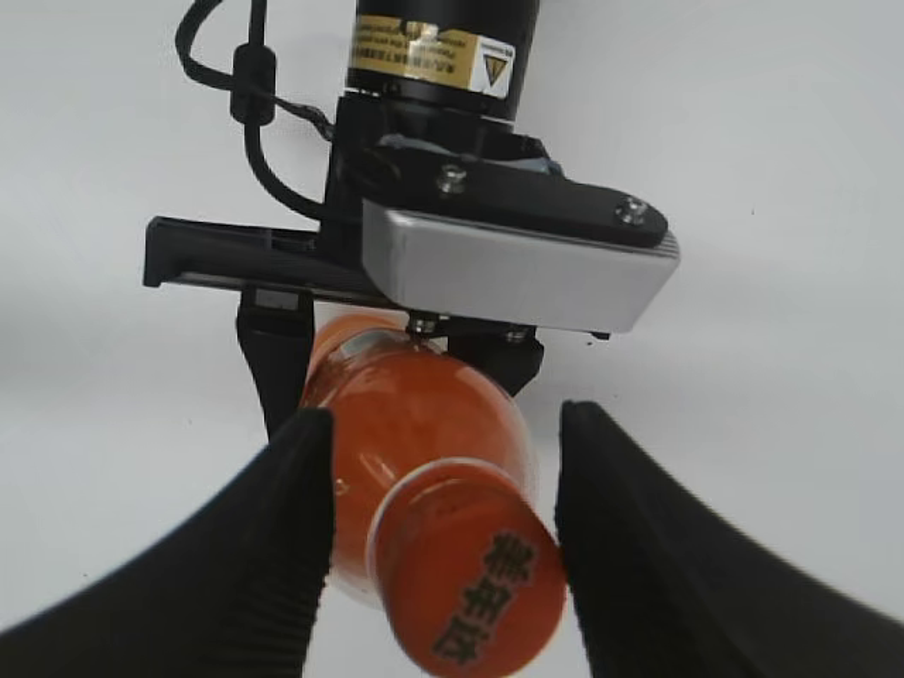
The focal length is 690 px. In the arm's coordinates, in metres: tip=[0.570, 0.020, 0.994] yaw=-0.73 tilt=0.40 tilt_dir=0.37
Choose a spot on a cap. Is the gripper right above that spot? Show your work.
Cap: pixel (488, 599)
Spot straight below the gripper: (448, 459)
Error right in the picture: about 0.003 m
Error up in the picture: about -0.018 m
Picture right, in the arm's axes = (cos(yaw), sin(yaw)) = (cos(-0.73), sin(-0.73)) = (0.745, -0.667)
Picture up, in the arm's axes = (-sin(yaw), cos(yaw)) = (0.667, 0.745)
Move = error right * picture right + error up * picture up = 0.003 * (0.745, -0.667) + (-0.018) * (0.667, 0.745) = (-0.010, -0.015) m
Goal = tip + move = (0.570, 0.020) + (-0.010, -0.015) = (0.560, 0.005) m
Length of the move = sqrt((-0.010)^2 + (-0.015)^2) = 0.018 m
Lined up (within 0.02 m)? 0.018 < 0.02, so yes
